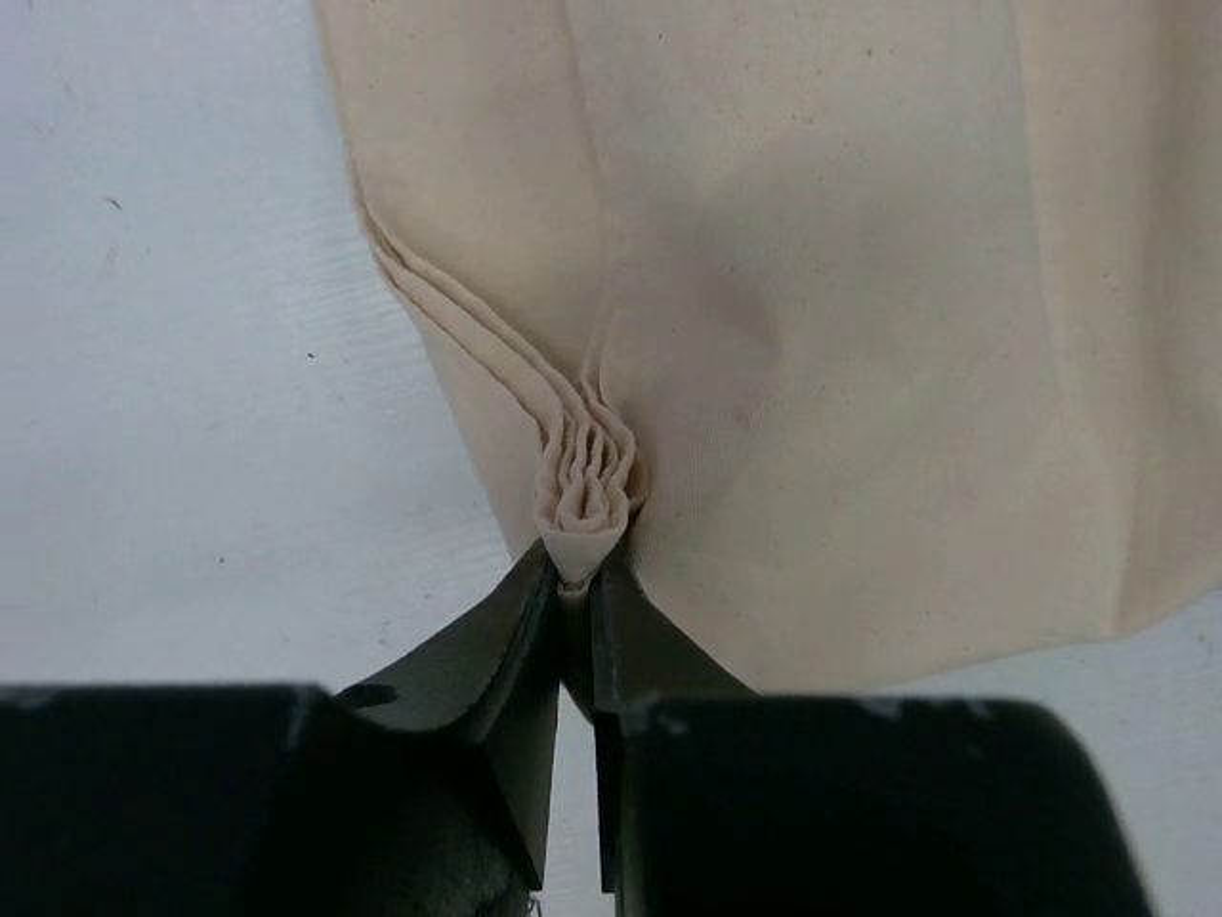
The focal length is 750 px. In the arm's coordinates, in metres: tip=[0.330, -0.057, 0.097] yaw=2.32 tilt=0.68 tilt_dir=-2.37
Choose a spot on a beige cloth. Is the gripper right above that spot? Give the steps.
Beige cloth: pixel (837, 287)
Going straight down, the gripper lands at: (581, 553)
Gap right in the picture ≈ 0.062 m
Gap up in the picture ≈ 0.054 m
Picture right, in the arm's axes = (cos(yaw), sin(yaw)) = (cos(2.32), sin(2.32)) = (-0.681, 0.732)
Picture up, in the arm's axes = (-sin(yaw), cos(yaw)) = (-0.732, -0.681)
Move = gap right · picture right + gap up · picture up = 0.062 · (-0.681, 0.732) + 0.054 · (-0.732, -0.681) = (-0.082, 0.009) m
Target = tip + move = (0.330, -0.057) + (-0.082, 0.009) = (0.248, -0.048) m
Length of the move = √((-0.082)² + 0.009²) = 0.082 m
Lined up (within 0.02 m)? 0.082 ≥ 0.02, so no
